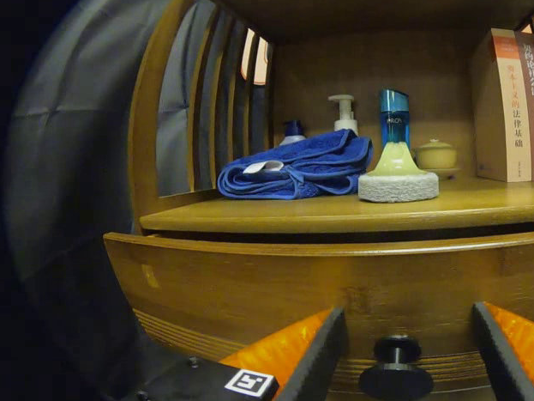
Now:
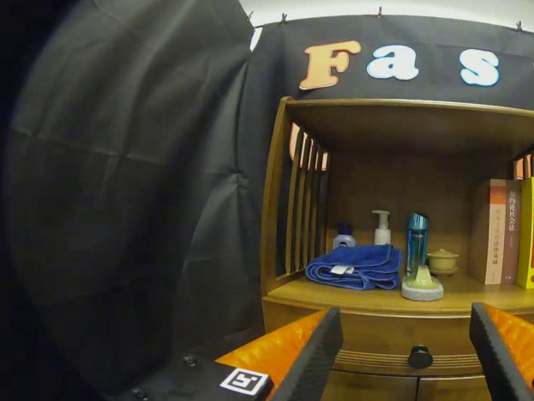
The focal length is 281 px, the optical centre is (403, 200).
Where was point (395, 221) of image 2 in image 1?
[364, 111]
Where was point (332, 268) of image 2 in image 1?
[246, 167]
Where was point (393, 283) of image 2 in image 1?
[348, 183]
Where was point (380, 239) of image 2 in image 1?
[341, 134]
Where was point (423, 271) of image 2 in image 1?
[396, 148]
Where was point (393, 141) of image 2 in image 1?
[345, 1]
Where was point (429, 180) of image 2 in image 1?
[404, 55]
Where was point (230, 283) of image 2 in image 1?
hidden
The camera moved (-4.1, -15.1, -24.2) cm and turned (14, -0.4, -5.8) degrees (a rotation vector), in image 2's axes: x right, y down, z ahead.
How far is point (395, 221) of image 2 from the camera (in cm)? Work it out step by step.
Same point in image 1: (364, 111)
Lens distortion: too large to triangulate
Depth ≈ 82.7 cm
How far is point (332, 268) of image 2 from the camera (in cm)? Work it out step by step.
Same point in image 1: (246, 167)
Lens distortion: too large to triangulate
Depth ≈ 55.4 cm
